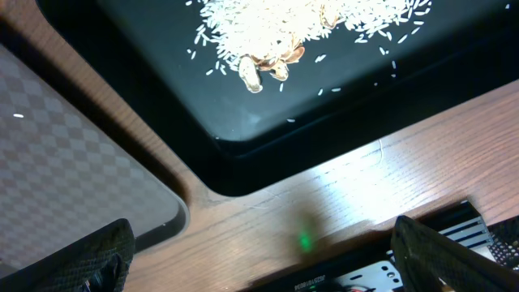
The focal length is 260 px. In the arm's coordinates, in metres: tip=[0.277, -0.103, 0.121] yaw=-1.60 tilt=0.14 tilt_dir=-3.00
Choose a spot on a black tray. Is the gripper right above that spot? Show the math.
Black tray: at (220, 124)
Spot straight below the gripper: (254, 98)
Gap right in the image: about -0.027 m
Gap up in the image: about -0.024 m
Image right, in the arm's axes = (cos(yaw), sin(yaw)) = (cos(-1.60), sin(-1.60)) = (-0.029, -1.000)
Image up, in the arm's axes = (-sin(yaw), cos(yaw)) = (1.000, -0.029)
Move = gap right * image right + gap up * image up = -0.027 * (-0.029, -1.000) + (-0.024) * (1.000, -0.029) = (-0.023, 0.028) m
Goal = tip + move = (0.277, -0.103) + (-0.023, 0.028) = (0.254, -0.075) m
Length of the move = sqrt((-0.023)^2 + 0.028^2) = 0.036 m
Lined up (within 0.02 m)? 0.036 >= 0.02, so no
